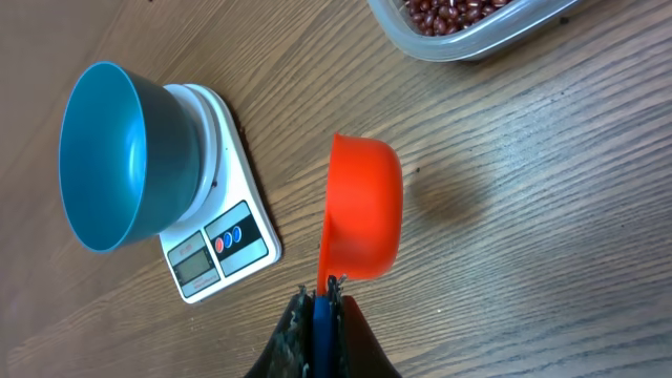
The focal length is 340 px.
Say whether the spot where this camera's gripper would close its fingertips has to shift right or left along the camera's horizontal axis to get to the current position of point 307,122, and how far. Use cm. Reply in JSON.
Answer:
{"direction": "left", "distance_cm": 2.3}

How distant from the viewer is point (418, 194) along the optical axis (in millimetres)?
246

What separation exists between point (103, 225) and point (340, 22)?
0.972ft

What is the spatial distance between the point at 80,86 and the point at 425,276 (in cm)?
35.1

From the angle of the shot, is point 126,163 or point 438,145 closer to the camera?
point 438,145

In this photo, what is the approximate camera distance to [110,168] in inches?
14.44

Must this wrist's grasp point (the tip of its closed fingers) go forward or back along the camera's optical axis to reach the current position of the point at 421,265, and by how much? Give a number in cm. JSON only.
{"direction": "forward", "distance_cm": 14.9}

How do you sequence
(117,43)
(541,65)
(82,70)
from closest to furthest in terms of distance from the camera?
1. (541,65)
2. (117,43)
3. (82,70)

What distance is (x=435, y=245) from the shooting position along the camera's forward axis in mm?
239

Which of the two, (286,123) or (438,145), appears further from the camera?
(286,123)

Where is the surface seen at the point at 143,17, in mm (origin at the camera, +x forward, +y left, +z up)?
(454, 255, 228)

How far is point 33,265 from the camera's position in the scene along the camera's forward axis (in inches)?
26.12

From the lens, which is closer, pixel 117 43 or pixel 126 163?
pixel 126 163

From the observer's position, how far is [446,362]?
0.233m

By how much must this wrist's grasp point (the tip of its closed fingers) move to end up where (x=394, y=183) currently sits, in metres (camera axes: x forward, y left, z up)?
(0.038, -0.024, 0.036)

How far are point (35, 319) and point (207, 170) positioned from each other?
0.628 m

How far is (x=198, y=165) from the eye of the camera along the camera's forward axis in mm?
308

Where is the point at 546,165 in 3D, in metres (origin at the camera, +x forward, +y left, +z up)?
(0.203, -0.128, 0.013)

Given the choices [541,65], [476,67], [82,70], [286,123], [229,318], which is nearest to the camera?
[541,65]

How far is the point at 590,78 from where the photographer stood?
0.192 m

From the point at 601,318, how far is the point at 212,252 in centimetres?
30.9

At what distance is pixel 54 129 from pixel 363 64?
2.093ft

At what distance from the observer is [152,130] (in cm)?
25.9

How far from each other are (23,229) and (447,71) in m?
0.870

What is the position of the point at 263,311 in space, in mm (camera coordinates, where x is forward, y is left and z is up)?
(327, 67, -119)

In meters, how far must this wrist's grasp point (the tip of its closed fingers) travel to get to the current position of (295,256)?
0.216

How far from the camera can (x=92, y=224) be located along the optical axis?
0.332 metres
